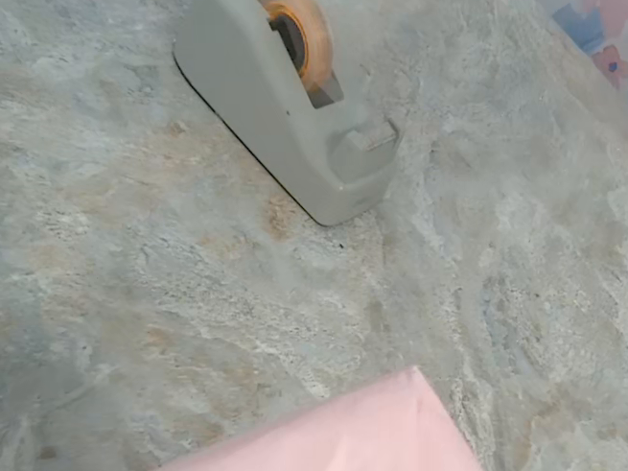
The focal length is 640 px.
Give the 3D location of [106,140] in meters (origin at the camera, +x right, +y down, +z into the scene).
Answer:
(-0.087, -0.036, 0.310)

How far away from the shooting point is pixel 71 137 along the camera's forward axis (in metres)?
0.30

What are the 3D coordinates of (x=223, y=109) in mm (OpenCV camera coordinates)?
(-41, -55, 341)

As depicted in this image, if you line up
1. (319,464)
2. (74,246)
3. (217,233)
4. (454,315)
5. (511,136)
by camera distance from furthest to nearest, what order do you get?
(511,136), (454,315), (217,233), (74,246), (319,464)

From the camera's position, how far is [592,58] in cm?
61.3

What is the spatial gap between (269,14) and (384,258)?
0.392ft

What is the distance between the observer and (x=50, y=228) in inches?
10.80

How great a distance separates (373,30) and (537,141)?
133mm

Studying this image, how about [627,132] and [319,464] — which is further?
[627,132]

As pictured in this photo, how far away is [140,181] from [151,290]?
0.05 meters

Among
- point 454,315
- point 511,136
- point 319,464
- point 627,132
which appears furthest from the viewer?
point 627,132

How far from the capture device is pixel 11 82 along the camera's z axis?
12.23 inches

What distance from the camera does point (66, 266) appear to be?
267mm

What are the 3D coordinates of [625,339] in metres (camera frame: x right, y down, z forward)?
(0.192, 0.059, 0.367)

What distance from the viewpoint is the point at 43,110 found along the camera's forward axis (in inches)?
12.11

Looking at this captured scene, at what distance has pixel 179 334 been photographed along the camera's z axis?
266 millimetres

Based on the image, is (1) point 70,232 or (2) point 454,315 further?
(2) point 454,315

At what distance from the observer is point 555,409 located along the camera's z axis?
0.31 m

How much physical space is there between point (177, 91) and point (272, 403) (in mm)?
160

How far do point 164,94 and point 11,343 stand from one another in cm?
14.2

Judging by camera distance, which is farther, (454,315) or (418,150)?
(418,150)

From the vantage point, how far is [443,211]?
1.212ft

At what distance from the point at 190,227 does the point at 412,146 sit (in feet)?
0.51
